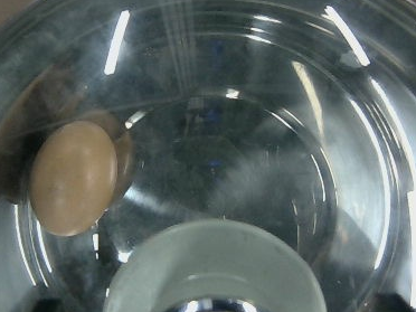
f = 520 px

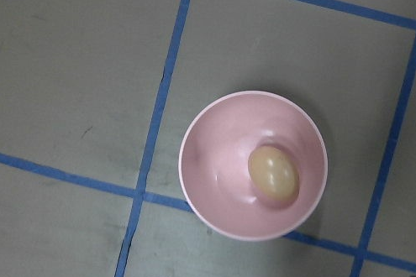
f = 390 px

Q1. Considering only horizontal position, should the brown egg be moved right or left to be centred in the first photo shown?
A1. Right

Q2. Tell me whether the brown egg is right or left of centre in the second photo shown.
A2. Right

